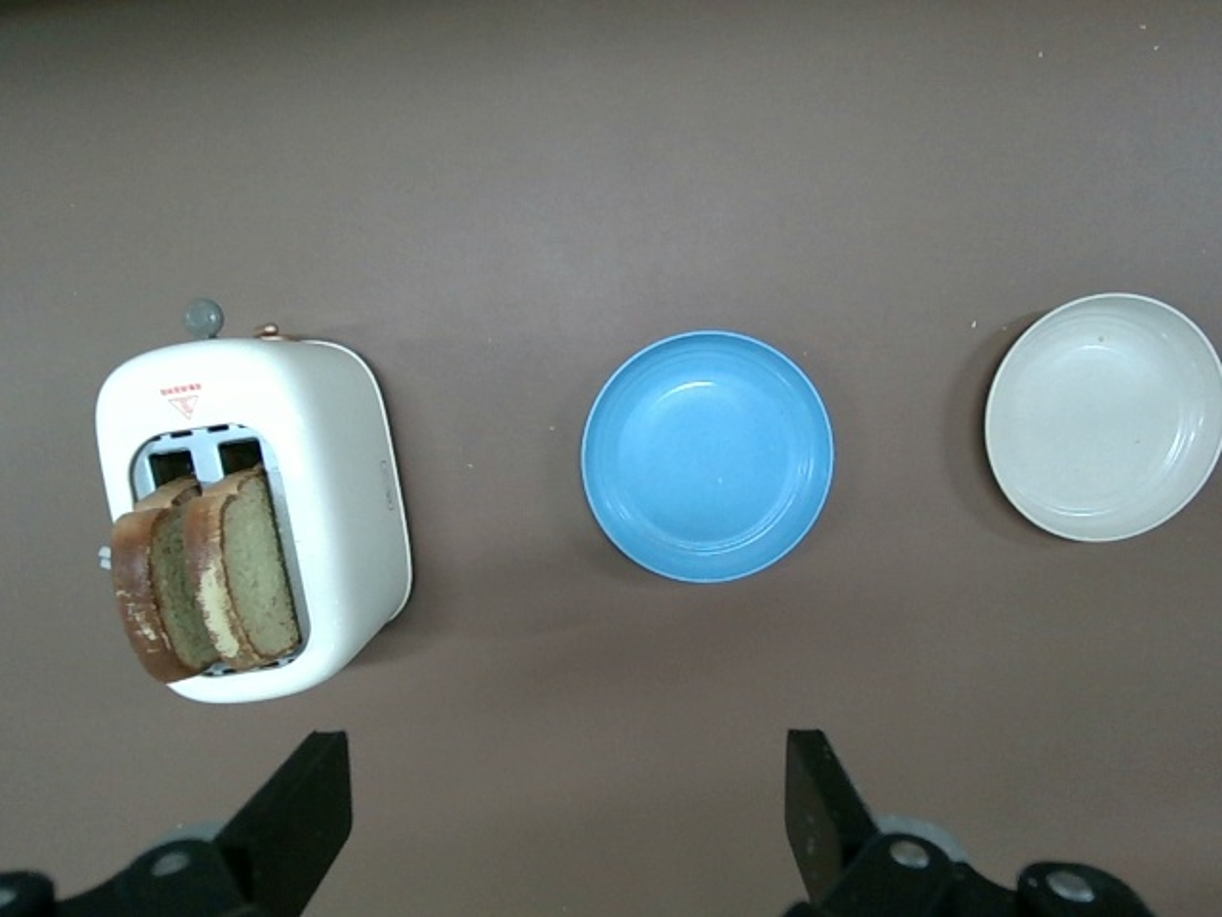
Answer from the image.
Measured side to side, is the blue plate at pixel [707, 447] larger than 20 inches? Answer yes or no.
No.

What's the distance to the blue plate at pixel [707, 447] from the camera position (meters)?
0.598

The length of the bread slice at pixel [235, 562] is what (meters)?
0.103

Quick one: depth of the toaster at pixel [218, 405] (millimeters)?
432

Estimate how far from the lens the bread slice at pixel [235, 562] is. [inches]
15.5

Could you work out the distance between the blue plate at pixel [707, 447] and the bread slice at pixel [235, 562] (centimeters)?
35.1

